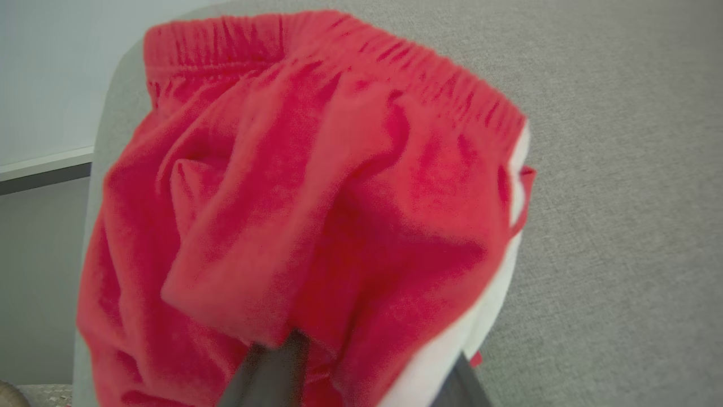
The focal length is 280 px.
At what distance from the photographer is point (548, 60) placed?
14.1 centimetres

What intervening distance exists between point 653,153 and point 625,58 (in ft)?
0.20

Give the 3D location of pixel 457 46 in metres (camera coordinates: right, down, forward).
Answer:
(0.056, -0.100, 0.149)

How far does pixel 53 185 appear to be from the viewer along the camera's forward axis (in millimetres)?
525

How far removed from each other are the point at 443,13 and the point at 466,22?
0.02 meters

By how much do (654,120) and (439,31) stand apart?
121mm

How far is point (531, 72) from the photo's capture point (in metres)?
0.14

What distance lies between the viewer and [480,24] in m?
0.16

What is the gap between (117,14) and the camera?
29.4cm

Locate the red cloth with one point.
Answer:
(310, 198)

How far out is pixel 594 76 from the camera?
138mm

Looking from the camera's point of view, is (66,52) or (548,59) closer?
(548,59)

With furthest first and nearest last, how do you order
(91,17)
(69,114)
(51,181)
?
1. (51,181)
2. (69,114)
3. (91,17)

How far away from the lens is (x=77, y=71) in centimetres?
34.2

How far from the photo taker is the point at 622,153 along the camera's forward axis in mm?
125

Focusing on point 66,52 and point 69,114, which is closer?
point 66,52

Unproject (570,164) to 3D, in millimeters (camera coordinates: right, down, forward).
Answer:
(100, -29, 125)

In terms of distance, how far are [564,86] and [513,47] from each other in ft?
0.11
